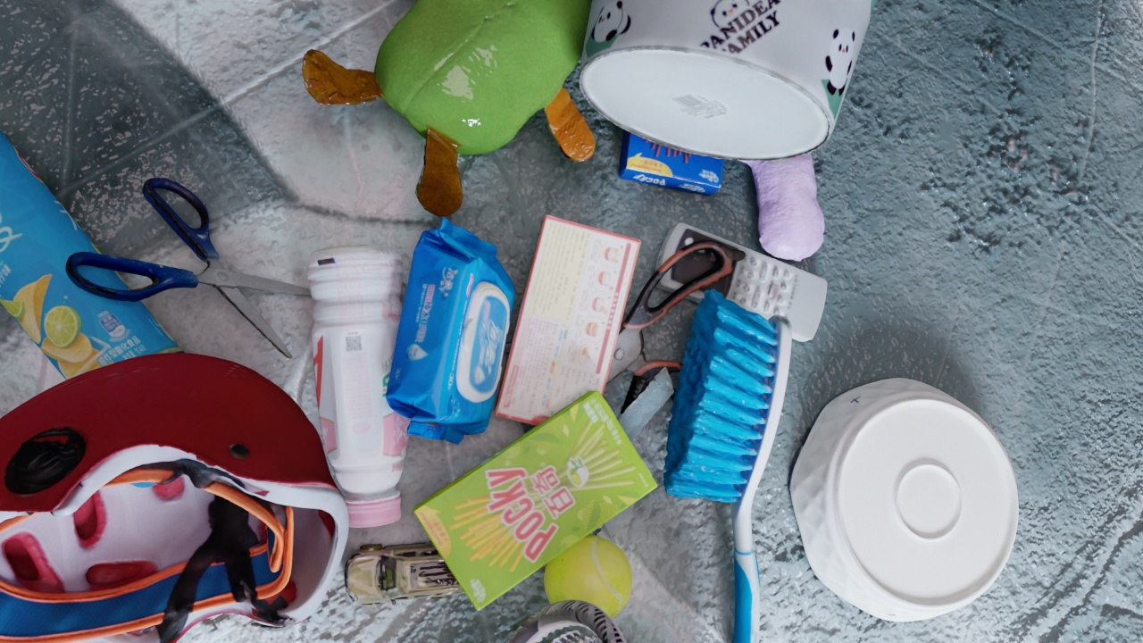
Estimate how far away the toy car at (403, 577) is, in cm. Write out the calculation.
Edge pixels: (345, 586), (453, 576)
Real size ≈ 7.9 cm
Size in pixels = √((453 - 345)² + (586 - 576)²) = 108 px
Focal length ≈ 820 px
Distance from the camera = focal length · real size / size in pixels = 820 · 7.9 / 108 = 60.0 cm
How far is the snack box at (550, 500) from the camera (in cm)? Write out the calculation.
Edge pixels: (444, 560), (629, 437)
Real size ≈ 15.9 cm
Size in pixels = √((629 - 444)² + (560 - 437)²) = 222 px
Distance from the camera = focal length · real size / size in pixels = 820 · 15.9 / 222 = 58.7 cm
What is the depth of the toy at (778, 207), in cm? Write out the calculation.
Edge pixels: (777, 159), (796, 261)
Real size ≈ 8.8 cm
Size in pixels = √((796 - 777)² + (261 - 159)²) = 104 px
Distance from the camera = focal length · real size / size in pixels = 820 · 8.8 / 104 = 69.4 cm
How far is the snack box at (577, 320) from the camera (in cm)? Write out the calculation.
Edge pixels: (589, 225), (540, 423)
Real size ≈ 15.5 cm
Size in pixels = √((589 - 540)² + (423 - 225)²) = 204 px
Distance from the camera = focal length · real size / size in pixels = 820 · 15.5 / 204 = 62.3 cm
